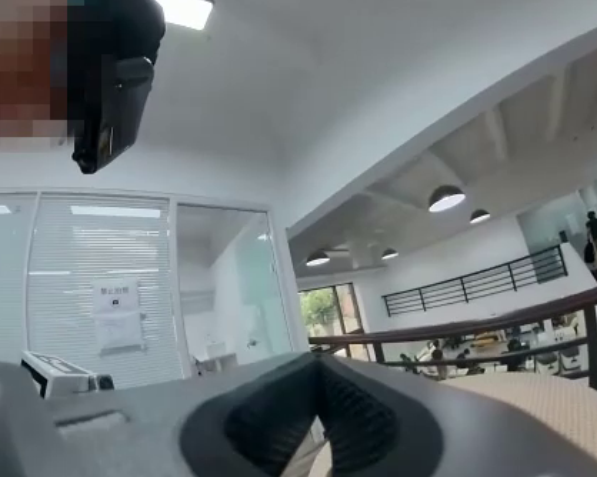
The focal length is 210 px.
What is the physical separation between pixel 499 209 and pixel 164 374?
801.6 cm

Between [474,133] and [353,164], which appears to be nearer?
[353,164]

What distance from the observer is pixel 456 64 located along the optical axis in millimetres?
968

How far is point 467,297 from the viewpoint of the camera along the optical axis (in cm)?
558.6

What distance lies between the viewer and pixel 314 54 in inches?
73.44

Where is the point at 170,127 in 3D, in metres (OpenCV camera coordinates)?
(-1.349, -1.154, 1.983)

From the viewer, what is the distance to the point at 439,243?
6614mm

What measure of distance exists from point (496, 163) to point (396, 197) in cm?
315.8

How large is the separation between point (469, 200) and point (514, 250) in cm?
210.8

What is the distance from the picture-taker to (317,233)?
6.09 m

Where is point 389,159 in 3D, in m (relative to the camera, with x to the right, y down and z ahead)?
(0.654, -0.589, 1.445)

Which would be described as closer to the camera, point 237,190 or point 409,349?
point 237,190

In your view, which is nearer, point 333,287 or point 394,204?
point 394,204

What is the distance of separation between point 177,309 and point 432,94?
7.733 feet

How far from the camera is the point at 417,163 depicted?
13.841 feet

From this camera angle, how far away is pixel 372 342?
1.51m

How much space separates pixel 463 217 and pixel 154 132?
7.73 meters

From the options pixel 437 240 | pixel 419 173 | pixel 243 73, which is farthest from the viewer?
pixel 437 240

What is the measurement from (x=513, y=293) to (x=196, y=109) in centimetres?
844.8

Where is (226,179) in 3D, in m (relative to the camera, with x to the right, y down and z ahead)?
(-0.748, -0.611, 2.160)

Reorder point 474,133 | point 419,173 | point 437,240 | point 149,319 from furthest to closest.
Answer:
point 437,240
point 419,173
point 474,133
point 149,319

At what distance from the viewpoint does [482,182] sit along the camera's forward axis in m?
5.13

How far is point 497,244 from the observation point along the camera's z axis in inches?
197.66
